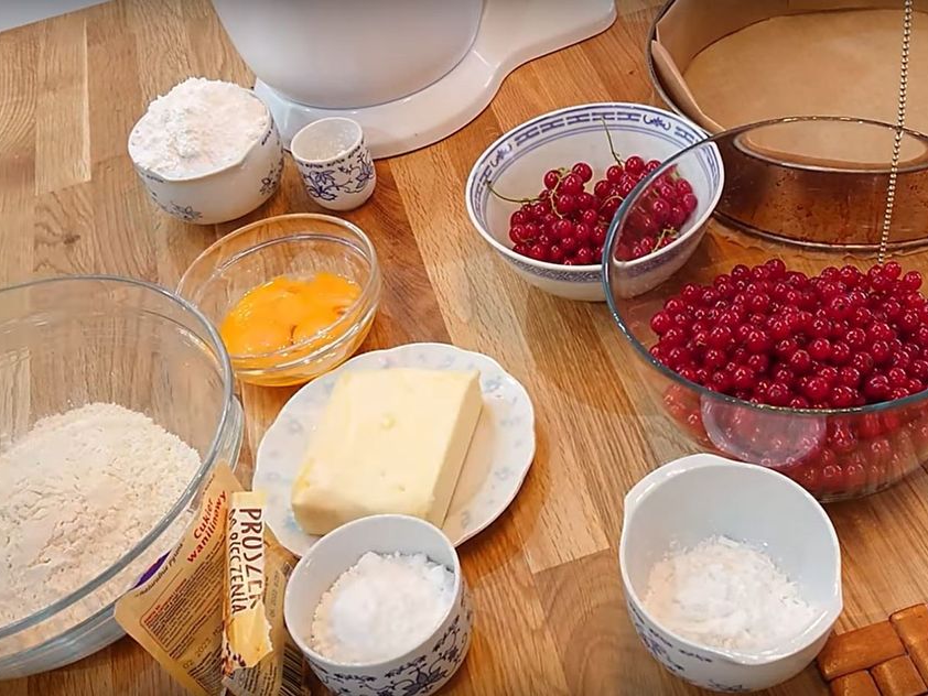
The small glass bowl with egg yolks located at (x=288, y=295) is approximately 10.9 cm in width.
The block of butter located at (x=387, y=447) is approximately 8.8 cm in width.
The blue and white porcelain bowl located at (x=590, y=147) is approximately 15.2 cm in width.
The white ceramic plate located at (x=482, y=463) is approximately 14.5 cm in width.
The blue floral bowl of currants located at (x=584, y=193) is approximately 14.9 cm in width.
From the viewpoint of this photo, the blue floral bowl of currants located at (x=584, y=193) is 84.9 cm away.
